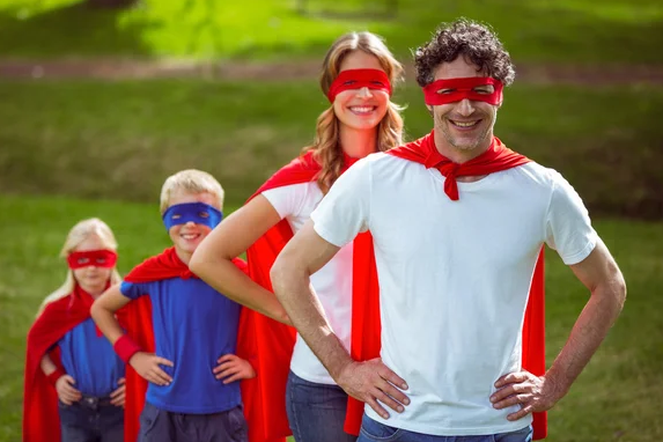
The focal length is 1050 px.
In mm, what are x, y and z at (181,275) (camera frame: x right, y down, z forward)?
(-727, 265, 5059)

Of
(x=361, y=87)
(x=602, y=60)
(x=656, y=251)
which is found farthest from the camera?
(x=602, y=60)

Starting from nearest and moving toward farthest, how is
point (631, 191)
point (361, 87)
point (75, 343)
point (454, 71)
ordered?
point (454, 71) → point (361, 87) → point (75, 343) → point (631, 191)

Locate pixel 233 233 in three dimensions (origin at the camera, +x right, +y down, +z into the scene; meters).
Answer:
(-0.40, 0.05, 4.22)

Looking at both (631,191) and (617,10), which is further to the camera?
(617,10)

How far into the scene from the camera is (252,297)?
4345mm

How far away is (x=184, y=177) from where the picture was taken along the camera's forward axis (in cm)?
508

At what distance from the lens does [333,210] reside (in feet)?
11.1

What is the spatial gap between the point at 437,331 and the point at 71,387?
3.05m

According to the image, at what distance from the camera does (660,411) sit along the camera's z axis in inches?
293

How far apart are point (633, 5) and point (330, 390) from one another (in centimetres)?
2215

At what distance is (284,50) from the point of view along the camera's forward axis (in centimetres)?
2126

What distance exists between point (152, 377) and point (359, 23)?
1726 cm

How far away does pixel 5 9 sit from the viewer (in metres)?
24.1

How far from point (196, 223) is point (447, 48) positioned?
2.02 metres

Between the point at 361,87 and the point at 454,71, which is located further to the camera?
the point at 361,87

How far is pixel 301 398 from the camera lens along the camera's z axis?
4.08 meters

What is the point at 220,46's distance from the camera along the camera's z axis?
22.0 m

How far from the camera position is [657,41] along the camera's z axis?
21292 millimetres

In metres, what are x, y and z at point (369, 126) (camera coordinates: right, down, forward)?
(0.16, -0.39, 4.34)

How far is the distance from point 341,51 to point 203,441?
6.31 ft

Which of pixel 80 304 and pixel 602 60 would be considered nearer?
pixel 80 304

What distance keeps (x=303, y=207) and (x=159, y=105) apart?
15529 mm
